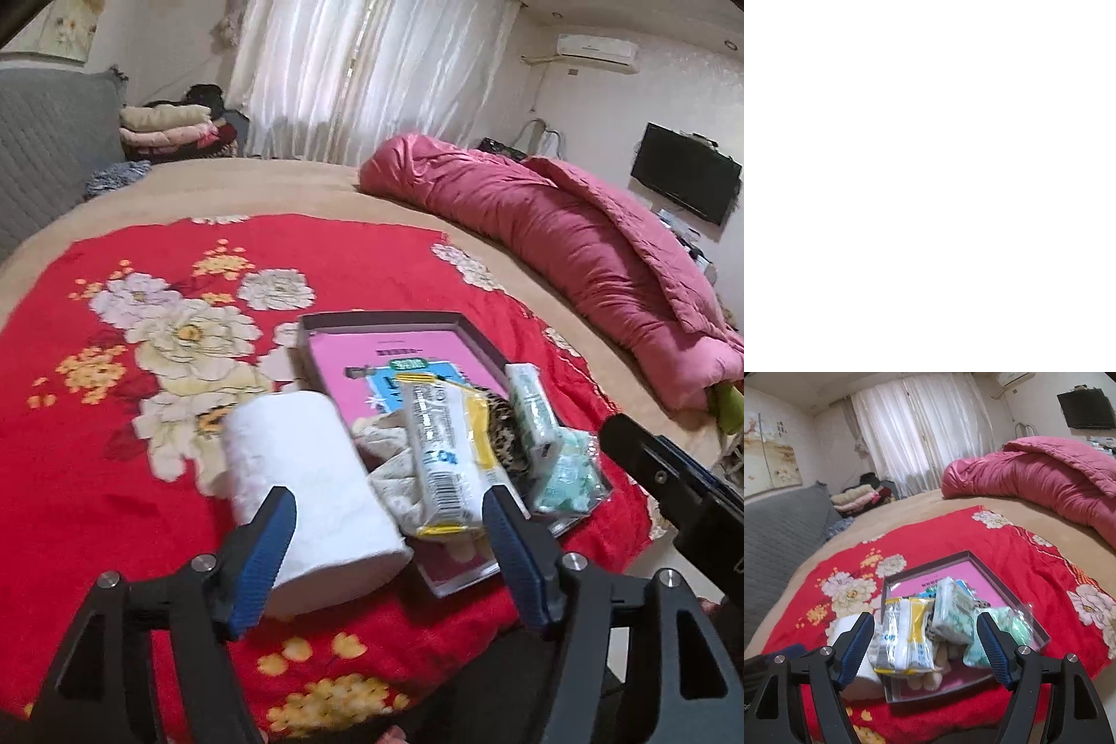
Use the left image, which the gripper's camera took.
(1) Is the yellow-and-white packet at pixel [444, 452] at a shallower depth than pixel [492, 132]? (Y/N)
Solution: Y
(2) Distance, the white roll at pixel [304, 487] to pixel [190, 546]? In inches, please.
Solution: 4.3 inches
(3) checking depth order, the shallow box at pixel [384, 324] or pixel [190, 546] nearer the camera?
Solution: Pixel [190, 546] is closer.
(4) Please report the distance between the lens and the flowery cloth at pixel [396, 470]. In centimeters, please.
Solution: Close to 20.5 centimeters.
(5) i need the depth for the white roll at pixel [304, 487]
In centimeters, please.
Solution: Maybe 17.6 centimeters.
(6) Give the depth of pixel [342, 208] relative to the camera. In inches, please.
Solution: It's 35.3 inches away.
